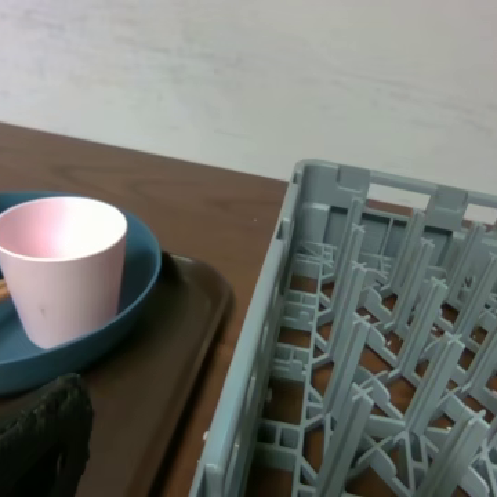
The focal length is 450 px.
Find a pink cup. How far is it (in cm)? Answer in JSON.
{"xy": [58, 235], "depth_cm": 30.6}
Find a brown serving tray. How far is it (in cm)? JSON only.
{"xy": [141, 378], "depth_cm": 29.3}
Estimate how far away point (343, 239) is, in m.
0.437
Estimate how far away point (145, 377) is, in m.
0.293
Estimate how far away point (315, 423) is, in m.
0.269
